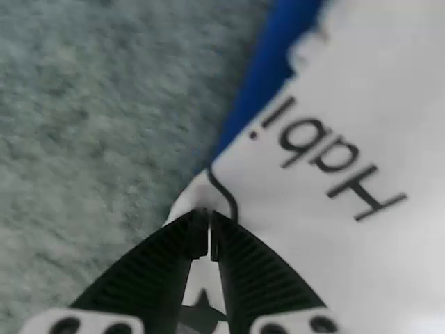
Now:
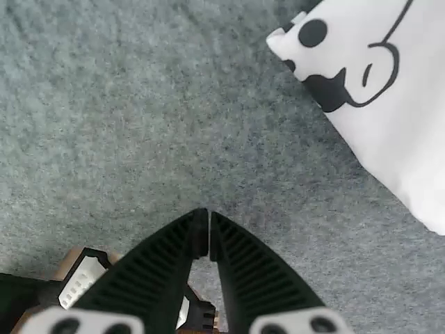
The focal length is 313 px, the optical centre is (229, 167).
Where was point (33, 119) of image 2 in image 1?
out of view
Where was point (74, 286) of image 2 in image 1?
out of view
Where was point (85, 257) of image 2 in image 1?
out of view
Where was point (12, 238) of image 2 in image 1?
out of view
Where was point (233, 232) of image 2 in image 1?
on the gripper
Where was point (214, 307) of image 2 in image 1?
out of view
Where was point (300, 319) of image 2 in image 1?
on the gripper
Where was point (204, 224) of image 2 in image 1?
on the gripper
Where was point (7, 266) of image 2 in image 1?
out of view
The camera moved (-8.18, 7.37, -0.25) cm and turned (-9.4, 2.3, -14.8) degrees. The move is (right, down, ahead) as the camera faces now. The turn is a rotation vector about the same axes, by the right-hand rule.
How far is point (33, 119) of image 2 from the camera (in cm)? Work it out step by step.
In image 1: out of view, so can't triangulate
Depth by eye ≈ 19.9 cm
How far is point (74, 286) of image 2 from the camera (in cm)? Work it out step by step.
In image 1: out of view, so can't triangulate
Depth by eye ≈ 25.5 cm
